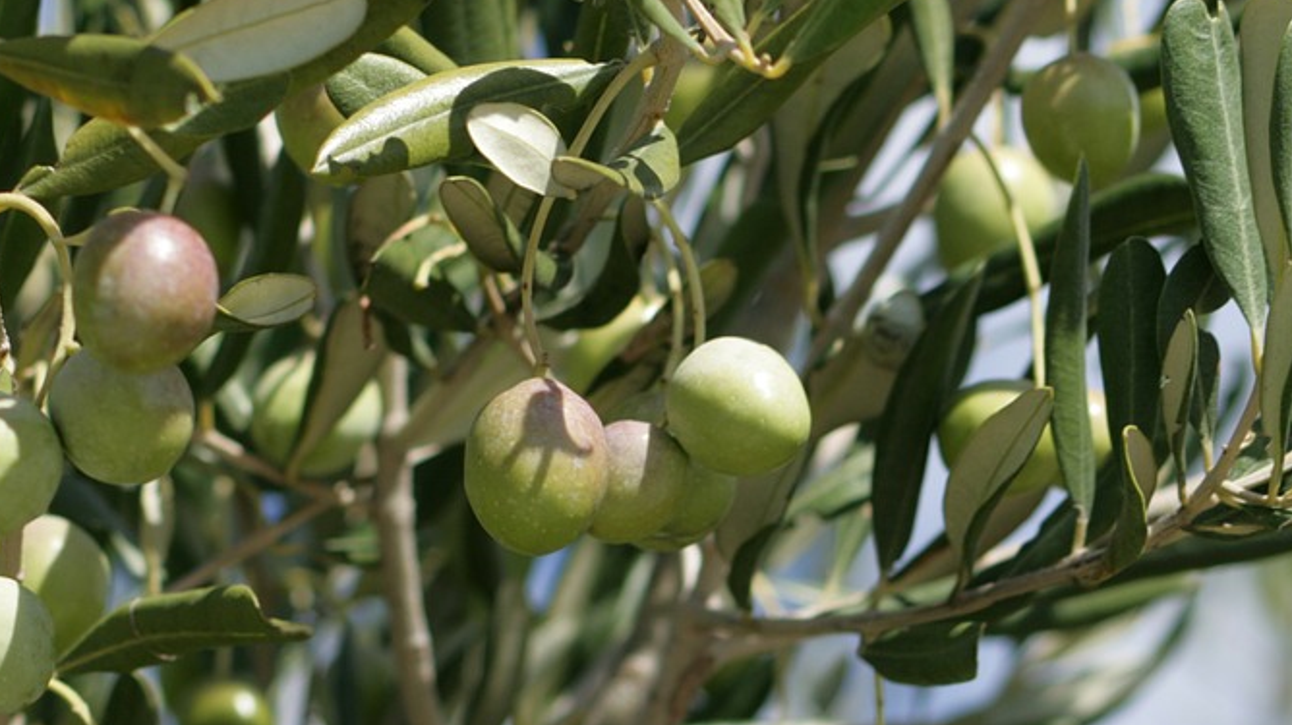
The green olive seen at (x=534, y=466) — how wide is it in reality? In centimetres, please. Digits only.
1.6
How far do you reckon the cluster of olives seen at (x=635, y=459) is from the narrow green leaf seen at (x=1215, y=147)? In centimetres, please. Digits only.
7.7
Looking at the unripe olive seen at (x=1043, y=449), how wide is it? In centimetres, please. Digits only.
1.5
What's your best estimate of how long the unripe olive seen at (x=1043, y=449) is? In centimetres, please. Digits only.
2.3
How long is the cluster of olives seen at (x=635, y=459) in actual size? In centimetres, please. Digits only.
4.0
